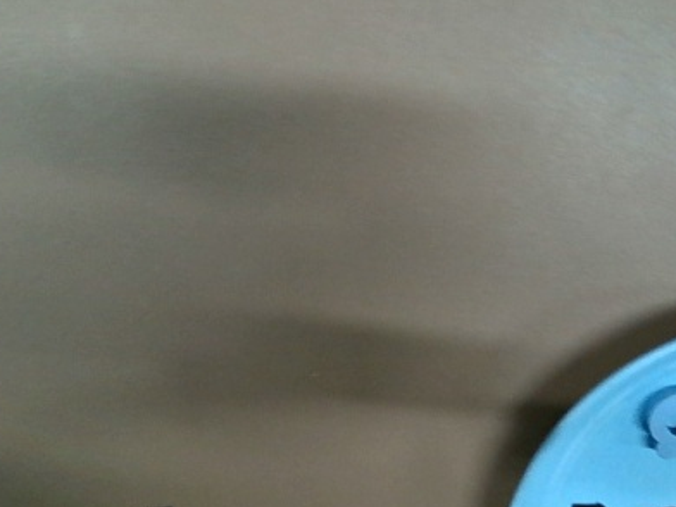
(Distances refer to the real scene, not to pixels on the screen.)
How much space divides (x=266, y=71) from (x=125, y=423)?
0.15m

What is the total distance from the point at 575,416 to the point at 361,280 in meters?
0.09

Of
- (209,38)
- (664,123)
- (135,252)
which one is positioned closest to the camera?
(664,123)

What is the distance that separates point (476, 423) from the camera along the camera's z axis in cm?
24.5

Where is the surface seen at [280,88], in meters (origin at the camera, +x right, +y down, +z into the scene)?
(-0.019, -0.056, 0.235)

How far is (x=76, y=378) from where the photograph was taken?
272 mm

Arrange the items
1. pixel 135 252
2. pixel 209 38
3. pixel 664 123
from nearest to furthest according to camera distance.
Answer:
pixel 664 123
pixel 209 38
pixel 135 252

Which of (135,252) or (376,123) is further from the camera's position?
(135,252)

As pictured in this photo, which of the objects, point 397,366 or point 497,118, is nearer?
point 497,118

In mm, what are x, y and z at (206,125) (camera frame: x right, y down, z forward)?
(-45, -45, 242)

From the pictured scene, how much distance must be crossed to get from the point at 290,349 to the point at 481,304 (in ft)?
0.24

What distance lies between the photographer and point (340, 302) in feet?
0.81

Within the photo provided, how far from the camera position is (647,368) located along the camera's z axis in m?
0.21

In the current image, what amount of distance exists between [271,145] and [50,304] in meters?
0.11

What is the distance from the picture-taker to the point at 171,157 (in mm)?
247

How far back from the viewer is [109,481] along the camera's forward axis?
279 mm

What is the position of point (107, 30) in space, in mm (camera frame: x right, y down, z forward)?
(-78, -77, 242)

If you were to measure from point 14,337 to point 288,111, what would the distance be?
5.52 inches

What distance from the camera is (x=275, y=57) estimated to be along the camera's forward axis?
233mm

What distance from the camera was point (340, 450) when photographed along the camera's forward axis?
258 mm

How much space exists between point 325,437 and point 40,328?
0.12 m

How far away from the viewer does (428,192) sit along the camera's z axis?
0.761 ft

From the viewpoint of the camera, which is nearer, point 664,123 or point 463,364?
point 664,123
